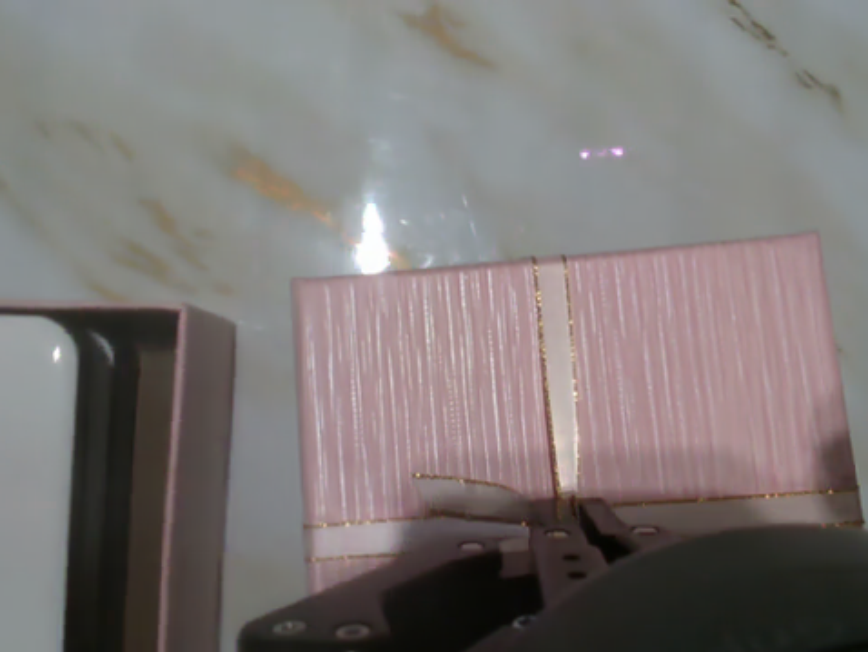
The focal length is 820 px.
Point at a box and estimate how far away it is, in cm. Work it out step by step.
Position in the image: (620, 378)
Endpoints: (302, 435), (837, 370)
Size in the image = √((837 − 302)² + (435 − 370)²) = 539 px
Real size ≈ 11.2 cm
Depth = focal length × real size ÷ size in the image = 820 × 11.2 ÷ 539 = 17.0 cm
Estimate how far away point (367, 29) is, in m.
0.35
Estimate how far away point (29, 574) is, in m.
0.26
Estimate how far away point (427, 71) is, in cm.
34.9
